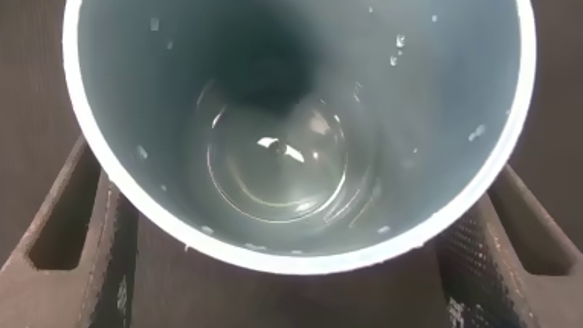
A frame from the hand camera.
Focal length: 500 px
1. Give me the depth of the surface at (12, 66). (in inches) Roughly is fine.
7 inches
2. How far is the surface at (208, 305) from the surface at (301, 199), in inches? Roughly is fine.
2 inches
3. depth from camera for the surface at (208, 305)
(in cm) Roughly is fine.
17 centimetres
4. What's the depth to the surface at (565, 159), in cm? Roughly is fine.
19 centimetres
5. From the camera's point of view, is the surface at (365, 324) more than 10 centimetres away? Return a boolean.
True
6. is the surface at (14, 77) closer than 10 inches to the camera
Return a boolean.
True
